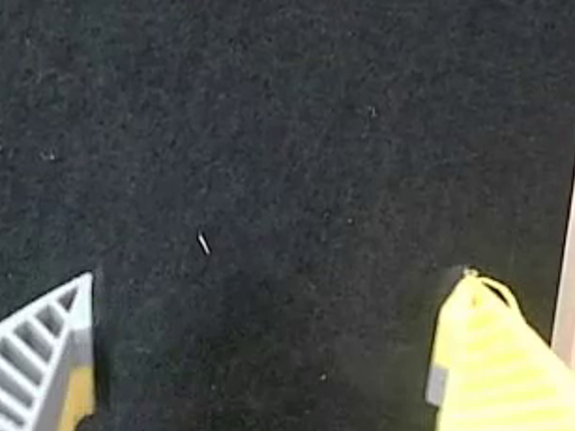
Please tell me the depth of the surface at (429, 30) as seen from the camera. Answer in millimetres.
188 millimetres
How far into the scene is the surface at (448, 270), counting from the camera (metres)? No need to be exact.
0.18 metres
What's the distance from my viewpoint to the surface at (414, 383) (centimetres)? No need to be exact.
17 centimetres
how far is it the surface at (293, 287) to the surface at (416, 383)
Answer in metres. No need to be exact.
0.03 metres
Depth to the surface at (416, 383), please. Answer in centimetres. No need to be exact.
17 centimetres
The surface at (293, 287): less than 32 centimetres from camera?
yes
